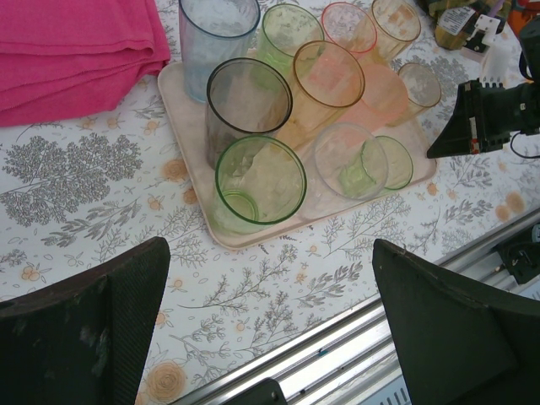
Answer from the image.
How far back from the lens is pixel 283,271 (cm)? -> 42.2 centimeters
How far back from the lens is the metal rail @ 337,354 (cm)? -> 41.2 centimeters
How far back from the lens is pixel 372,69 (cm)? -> 42.0 centimeters
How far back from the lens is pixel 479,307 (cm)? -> 7.3 centimeters
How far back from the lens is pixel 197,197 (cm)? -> 40.4 centimeters
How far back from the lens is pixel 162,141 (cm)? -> 42.4 centimeters
